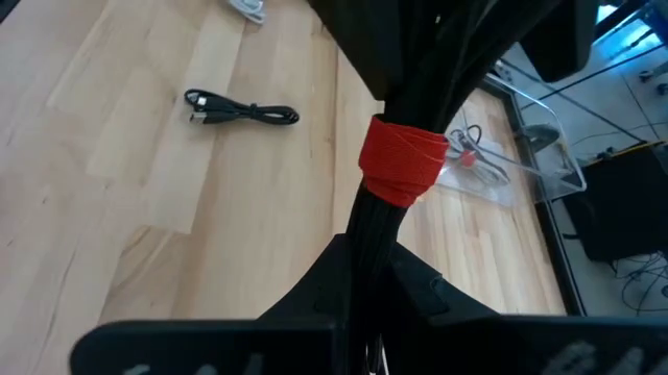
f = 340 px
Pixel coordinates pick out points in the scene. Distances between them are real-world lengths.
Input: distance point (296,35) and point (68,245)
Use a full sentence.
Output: The estimated distance from point (68,245) to point (296,35) is 0.380 metres.
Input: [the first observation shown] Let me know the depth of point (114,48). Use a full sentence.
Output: Along the camera's viewing axis, point (114,48) is 0.339 metres out.
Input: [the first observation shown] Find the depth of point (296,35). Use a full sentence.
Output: The camera depth at point (296,35) is 0.481 metres.
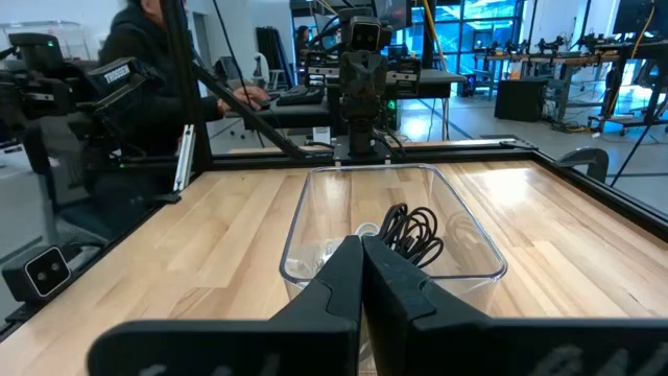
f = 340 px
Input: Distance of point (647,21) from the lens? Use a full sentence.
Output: In this image, the depth of point (647,21) is roughly 3.352 metres.
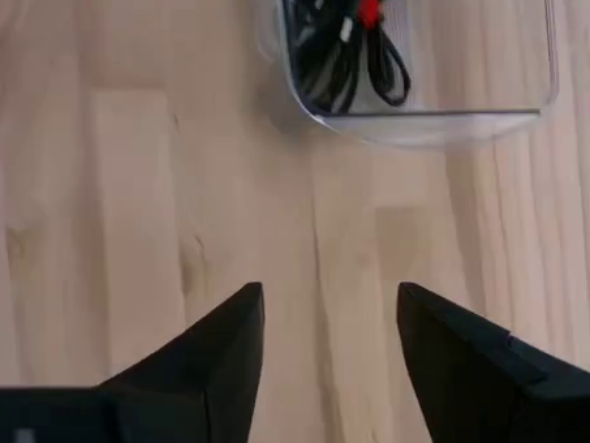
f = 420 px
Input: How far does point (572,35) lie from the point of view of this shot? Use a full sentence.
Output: The camera is separated from point (572,35) by 0.377 metres.
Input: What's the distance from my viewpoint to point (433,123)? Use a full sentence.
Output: Relative to the camera, point (433,123) sits at a depth of 0.327 metres.
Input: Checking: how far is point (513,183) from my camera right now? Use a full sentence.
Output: The distance between the camera and point (513,183) comes out to 0.350 metres.
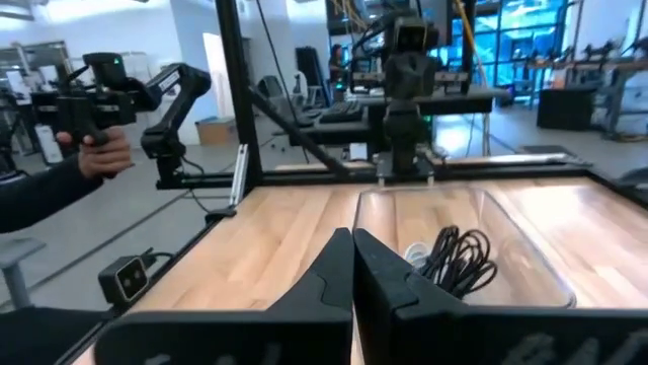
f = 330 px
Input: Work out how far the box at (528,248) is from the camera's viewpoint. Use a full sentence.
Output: In this image, the depth of the box at (528,248) is roughly 0.451 metres.
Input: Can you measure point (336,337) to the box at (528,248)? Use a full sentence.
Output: The distance of point (336,337) from the box at (528,248) is about 0.509 metres.
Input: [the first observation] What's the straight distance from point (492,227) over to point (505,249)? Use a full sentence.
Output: In the real scene, point (492,227) and point (505,249) are separated by 0.036 metres, point to point.
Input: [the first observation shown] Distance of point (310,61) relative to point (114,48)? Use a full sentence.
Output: The Euclidean distance from point (114,48) to point (310,61) measures 0.235 metres.
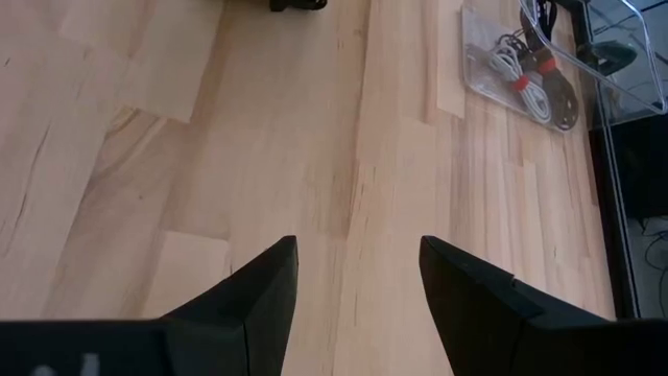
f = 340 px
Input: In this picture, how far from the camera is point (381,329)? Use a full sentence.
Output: The estimated depth of point (381,329) from the camera is 0.275 metres.
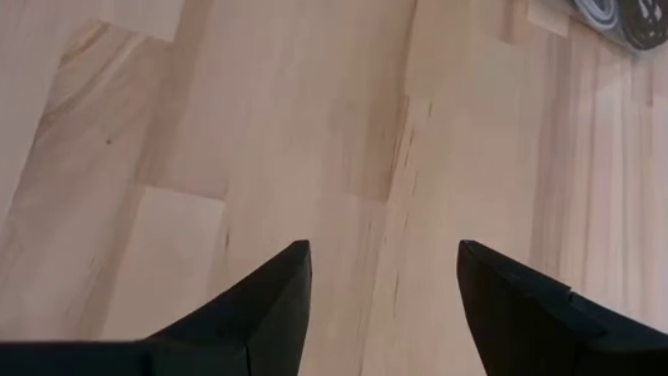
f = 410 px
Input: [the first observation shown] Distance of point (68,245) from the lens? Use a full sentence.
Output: Point (68,245) sits 0.251 metres from the camera.
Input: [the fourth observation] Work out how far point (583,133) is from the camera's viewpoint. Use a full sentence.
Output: Judging by eye, point (583,133) is 3.986 metres from the camera.
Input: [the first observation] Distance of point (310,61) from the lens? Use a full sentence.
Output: From where the picture was taken, point (310,61) is about 0.471 metres away.
